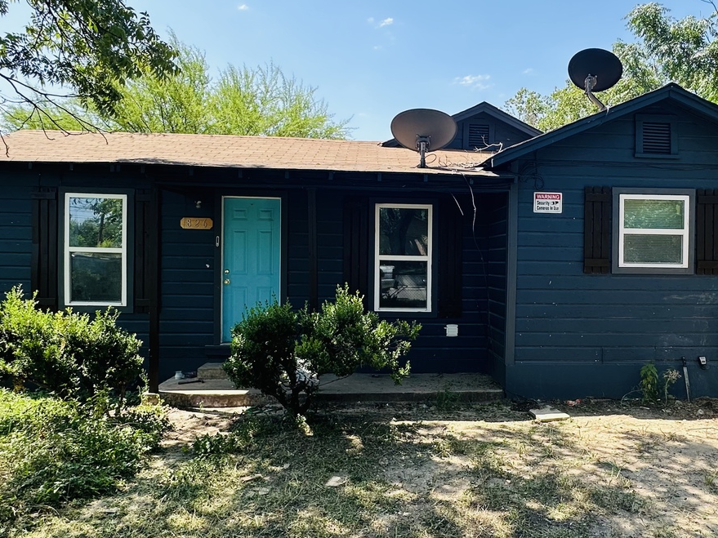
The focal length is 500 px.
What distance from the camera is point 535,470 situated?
386 centimetres

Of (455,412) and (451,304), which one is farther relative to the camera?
(451,304)

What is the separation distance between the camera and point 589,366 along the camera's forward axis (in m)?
5.94

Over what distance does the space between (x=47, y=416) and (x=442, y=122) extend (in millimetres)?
5417

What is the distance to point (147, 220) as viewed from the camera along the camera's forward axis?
6.79m

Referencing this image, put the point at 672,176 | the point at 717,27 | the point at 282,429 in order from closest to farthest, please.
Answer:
the point at 282,429 < the point at 672,176 < the point at 717,27

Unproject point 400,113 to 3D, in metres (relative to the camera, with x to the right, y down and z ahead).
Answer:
(0.59, -2.09, 6.74)

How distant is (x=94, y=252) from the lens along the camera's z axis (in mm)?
6854

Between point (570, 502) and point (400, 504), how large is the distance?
115 cm

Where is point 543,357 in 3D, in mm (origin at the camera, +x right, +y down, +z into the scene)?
(2266, 1081, 5945)

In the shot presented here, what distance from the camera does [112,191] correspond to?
6.78 meters

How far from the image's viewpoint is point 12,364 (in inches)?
200

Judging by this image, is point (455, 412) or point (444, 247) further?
point (444, 247)

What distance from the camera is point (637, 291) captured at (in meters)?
5.92

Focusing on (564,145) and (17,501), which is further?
(564,145)

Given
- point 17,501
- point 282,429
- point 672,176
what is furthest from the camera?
point 672,176

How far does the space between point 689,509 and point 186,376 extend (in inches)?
214

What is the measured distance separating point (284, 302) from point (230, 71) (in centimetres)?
1667

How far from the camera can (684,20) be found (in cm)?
1208

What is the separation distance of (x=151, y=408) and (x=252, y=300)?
79.6 inches

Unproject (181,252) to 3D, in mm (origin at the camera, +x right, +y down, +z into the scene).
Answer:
(-2341, -223, 6999)

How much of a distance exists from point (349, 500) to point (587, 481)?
70.4 inches

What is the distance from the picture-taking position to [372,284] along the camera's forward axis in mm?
6931
